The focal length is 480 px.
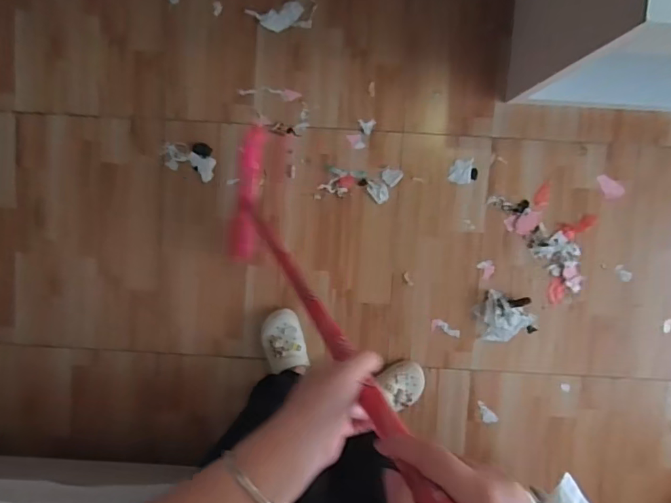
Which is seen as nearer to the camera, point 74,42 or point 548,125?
point 74,42

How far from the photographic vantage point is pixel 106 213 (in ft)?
3.845

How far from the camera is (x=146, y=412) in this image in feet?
3.919

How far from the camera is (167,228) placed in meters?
1.193

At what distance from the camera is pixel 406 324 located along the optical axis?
1.239 meters

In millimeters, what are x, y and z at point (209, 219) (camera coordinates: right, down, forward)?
(-320, -81, 1195)

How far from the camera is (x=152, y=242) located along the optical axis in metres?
1.192

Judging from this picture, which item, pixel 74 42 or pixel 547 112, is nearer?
pixel 74 42

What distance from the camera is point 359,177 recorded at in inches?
47.70

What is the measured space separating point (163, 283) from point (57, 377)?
0.357m

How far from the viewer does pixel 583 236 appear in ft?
4.254

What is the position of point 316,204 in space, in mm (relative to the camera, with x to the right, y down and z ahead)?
(-50, -118, 1211)

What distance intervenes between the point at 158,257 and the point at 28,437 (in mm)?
557

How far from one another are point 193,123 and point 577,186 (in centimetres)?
96.5

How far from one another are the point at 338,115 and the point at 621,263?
31.94 inches

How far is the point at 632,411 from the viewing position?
1.309 m

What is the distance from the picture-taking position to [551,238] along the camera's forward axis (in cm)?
125.5

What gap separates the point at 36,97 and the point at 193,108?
37.3cm

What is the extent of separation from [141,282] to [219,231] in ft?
0.786

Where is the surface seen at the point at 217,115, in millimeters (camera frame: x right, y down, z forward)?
(-293, -334, 1179)
